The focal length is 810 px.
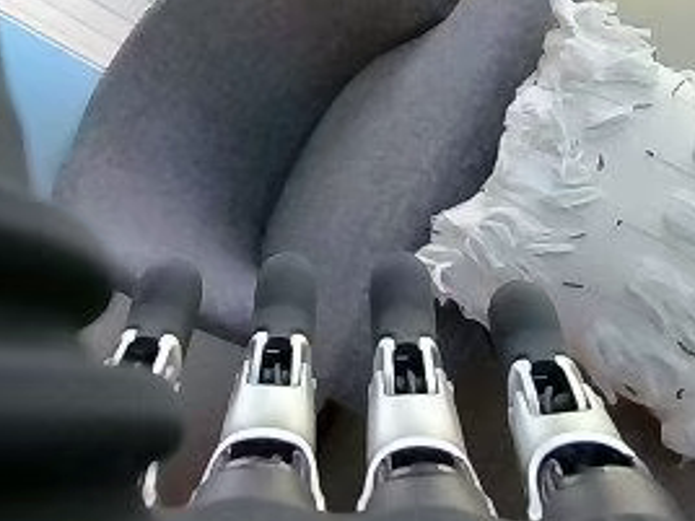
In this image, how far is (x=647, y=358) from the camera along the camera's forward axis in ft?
2.905

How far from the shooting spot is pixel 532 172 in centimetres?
86.9

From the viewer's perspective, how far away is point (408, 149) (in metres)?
1.031

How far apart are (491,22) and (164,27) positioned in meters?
0.691

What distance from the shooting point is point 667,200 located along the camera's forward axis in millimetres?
853

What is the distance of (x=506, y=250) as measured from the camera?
855mm

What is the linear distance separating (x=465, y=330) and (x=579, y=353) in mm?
141

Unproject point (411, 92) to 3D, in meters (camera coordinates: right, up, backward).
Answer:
(0.088, 0.233, -1.103)

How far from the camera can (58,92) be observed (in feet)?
4.990

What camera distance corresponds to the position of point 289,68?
1.432m

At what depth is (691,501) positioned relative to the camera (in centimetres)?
95.2

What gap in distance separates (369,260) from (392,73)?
0.370 meters

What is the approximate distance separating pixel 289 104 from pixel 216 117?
0.137 meters

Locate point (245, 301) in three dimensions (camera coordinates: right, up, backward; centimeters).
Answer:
(-13.9, -5.4, -109.7)

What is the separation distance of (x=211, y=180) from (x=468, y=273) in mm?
685

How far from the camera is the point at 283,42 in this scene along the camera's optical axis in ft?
4.608

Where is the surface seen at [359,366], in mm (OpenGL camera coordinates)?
(11, -116, -941)
